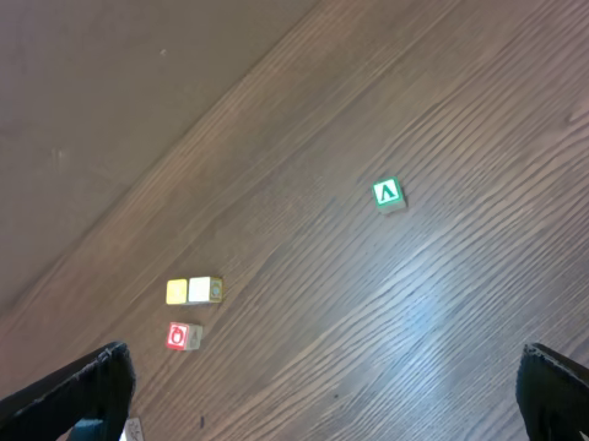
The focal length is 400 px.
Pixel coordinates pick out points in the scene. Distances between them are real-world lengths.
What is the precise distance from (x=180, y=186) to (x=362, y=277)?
313 millimetres

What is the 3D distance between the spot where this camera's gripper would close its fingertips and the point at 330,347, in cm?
38.0

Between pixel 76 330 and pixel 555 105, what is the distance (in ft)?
2.338

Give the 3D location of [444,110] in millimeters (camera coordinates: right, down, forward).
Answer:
(183, -133, 470)

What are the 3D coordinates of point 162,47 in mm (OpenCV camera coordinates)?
(-168, -222, 519)

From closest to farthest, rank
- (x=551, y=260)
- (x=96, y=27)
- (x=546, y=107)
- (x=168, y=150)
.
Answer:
(x=551, y=260), (x=546, y=107), (x=96, y=27), (x=168, y=150)

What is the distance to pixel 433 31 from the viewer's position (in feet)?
1.649

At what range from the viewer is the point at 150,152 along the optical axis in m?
0.627

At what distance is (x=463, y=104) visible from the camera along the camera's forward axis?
462 mm

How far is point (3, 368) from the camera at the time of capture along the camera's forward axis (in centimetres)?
66.4

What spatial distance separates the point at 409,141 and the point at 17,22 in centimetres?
43.8

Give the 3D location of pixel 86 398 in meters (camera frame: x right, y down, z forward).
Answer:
(-0.040, 0.035, 0.080)

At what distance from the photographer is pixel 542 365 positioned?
0.265 feet

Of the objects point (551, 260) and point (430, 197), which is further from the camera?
point (430, 197)

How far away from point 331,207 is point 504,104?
236 mm

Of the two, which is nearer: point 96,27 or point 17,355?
point 96,27

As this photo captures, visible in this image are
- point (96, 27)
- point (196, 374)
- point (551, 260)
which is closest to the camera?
point (551, 260)

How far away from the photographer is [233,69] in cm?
60.1

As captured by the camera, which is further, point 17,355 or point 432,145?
point 17,355

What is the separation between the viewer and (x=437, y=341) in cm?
41.1

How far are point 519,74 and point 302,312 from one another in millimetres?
381

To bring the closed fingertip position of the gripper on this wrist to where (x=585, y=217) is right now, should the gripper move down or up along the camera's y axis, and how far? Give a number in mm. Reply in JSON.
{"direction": "up", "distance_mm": 37}

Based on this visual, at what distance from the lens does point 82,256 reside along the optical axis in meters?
0.658

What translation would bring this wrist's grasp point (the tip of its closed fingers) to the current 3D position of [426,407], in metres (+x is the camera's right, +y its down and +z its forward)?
(0.129, 0.158, 0.304)

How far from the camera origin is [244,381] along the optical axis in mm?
489

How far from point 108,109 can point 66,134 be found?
2.38 inches

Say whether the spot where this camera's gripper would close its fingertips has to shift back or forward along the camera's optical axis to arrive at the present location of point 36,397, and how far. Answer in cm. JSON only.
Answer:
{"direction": "back", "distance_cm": 2.6}
